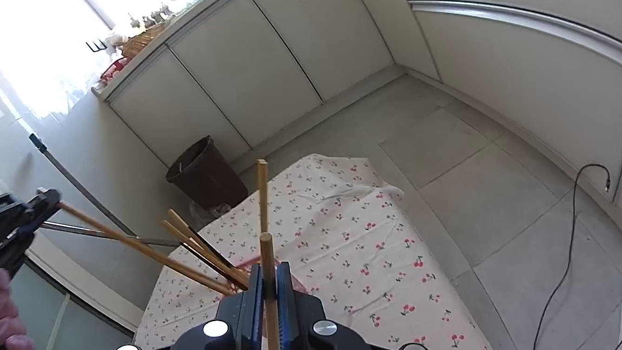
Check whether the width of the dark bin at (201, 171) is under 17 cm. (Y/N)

N

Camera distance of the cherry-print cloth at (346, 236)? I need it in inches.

17.1 in

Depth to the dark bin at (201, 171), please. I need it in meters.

1.094 m

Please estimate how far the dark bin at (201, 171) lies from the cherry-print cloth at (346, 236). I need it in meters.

0.785 m

